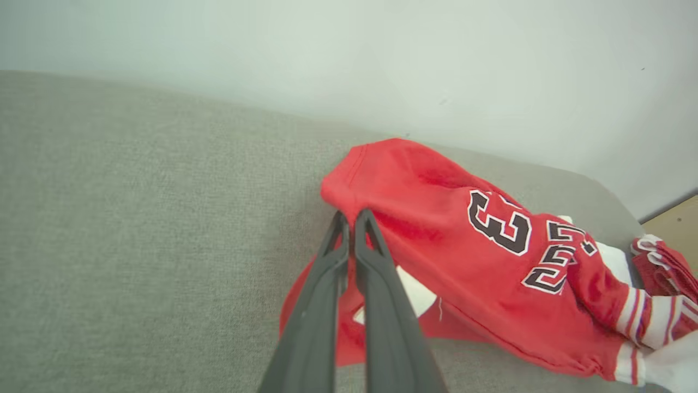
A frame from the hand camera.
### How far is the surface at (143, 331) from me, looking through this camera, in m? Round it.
0.14 metres

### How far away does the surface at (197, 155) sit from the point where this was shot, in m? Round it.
0.23 metres

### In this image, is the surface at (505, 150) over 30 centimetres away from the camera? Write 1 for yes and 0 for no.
1

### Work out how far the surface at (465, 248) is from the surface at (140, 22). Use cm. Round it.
47 centimetres

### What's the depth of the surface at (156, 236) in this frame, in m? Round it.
0.17 metres

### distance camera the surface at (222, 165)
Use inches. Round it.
9 inches

